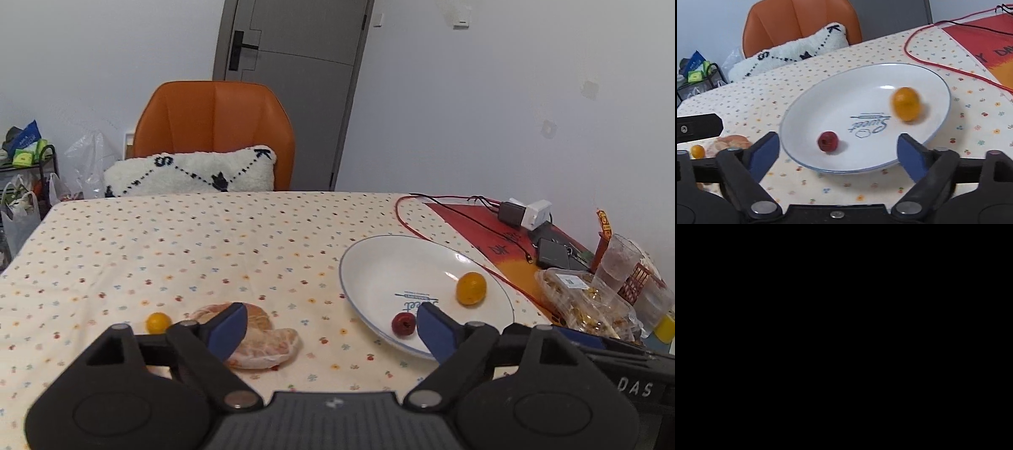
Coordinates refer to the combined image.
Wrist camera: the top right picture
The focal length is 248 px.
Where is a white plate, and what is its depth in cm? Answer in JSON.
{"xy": [830, 90], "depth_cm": 36.4}
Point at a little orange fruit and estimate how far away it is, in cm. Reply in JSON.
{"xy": [907, 104], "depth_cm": 26.9}
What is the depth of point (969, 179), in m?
0.078
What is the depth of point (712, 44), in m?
1.959
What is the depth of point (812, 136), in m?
0.308
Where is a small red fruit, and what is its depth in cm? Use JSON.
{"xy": [828, 141], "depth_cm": 26.9}
